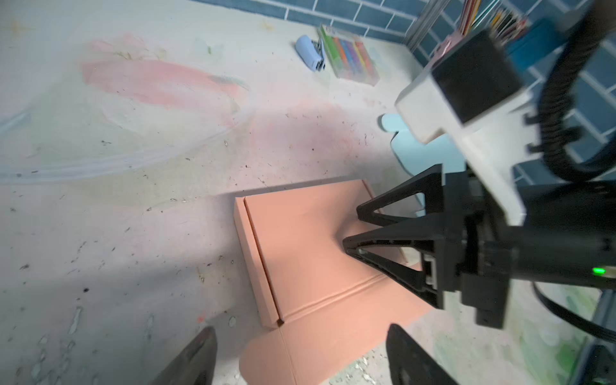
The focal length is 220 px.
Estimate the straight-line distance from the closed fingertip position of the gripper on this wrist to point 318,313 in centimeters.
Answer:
7.7

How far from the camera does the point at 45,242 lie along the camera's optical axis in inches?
6.49

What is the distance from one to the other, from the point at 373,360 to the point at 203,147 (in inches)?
10.96

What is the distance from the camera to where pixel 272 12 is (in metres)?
0.463

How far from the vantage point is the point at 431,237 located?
0.128 metres

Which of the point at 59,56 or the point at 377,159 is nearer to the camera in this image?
the point at 59,56

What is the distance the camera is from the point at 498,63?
0.320 feet

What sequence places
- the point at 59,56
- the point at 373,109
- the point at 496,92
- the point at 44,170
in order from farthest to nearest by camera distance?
the point at 373,109
the point at 59,56
the point at 44,170
the point at 496,92

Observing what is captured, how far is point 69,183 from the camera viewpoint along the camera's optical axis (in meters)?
0.187

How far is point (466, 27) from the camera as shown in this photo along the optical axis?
426 mm

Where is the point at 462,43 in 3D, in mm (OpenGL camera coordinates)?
(77, 74, -102)

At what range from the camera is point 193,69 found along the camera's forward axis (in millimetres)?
297

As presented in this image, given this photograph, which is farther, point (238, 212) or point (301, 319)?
point (238, 212)

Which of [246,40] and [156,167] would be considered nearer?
[156,167]

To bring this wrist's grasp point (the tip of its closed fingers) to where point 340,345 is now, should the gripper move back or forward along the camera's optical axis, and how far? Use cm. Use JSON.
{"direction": "forward", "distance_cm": 6.7}

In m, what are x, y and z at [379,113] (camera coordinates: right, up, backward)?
(0.156, 0.176, -0.421)

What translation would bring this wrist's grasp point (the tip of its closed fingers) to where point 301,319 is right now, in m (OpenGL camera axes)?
(0.002, -0.024, -0.066)

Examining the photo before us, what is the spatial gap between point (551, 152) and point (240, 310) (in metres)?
0.228

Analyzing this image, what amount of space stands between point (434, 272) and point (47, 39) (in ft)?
1.434

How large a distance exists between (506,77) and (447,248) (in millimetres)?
82

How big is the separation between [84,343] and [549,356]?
54.0 centimetres

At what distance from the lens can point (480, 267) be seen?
0.383 feet

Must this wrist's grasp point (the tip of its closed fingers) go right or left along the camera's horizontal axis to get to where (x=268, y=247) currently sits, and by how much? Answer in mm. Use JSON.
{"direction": "left", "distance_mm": 25}

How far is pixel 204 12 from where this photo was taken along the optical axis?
0.362m

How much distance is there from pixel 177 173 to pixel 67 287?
0.390 ft

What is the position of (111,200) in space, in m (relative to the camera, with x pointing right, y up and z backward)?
(-0.168, 0.009, -0.193)

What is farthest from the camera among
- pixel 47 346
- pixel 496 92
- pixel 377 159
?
pixel 377 159
